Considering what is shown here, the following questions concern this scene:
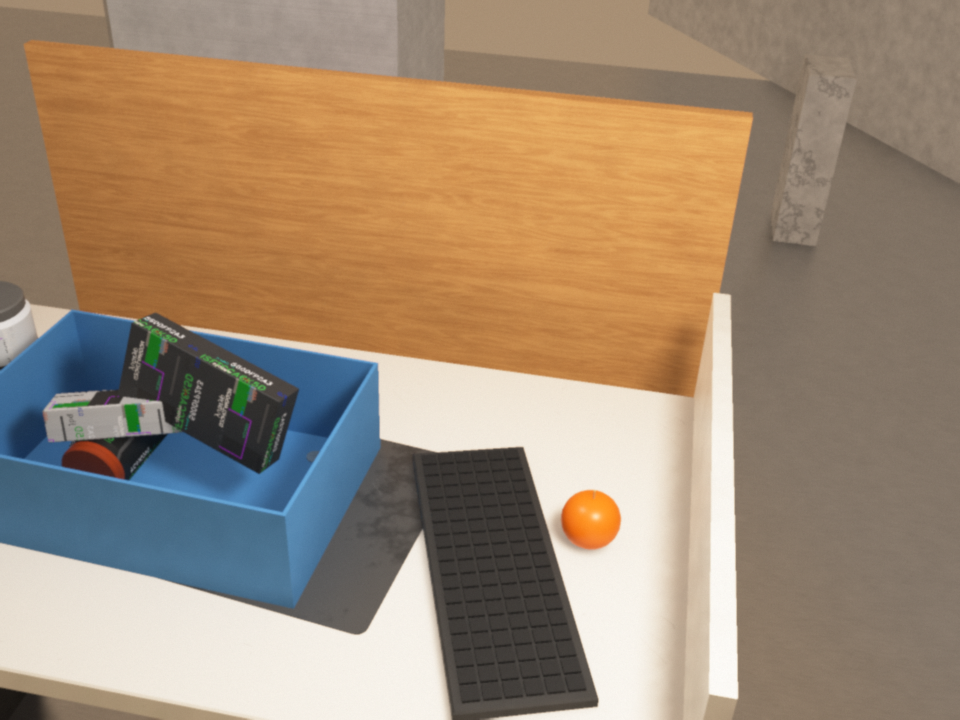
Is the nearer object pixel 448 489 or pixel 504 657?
pixel 504 657

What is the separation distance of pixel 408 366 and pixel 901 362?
211.9 cm

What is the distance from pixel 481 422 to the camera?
1244 millimetres

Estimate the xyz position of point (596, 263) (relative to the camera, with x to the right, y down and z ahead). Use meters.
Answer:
(0.161, -0.134, 1.408)

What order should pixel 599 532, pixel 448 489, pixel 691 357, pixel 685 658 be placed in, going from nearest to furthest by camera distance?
pixel 685 658 < pixel 599 532 < pixel 448 489 < pixel 691 357

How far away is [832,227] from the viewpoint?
12.243 feet

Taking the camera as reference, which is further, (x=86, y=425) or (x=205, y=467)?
(x=205, y=467)

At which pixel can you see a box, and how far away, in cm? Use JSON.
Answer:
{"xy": [208, 391], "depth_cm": 103.0}

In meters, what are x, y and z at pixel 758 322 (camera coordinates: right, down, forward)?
(0.862, -0.116, 3.148)

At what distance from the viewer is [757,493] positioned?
2.474 m

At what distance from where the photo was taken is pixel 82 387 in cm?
124.0

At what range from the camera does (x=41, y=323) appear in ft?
4.572

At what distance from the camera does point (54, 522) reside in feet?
3.292

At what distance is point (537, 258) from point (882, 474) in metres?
1.525

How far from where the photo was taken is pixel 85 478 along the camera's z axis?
0.957 meters

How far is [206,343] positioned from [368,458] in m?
0.227

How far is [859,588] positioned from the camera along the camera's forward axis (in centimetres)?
222.2

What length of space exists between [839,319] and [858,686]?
1.458 metres
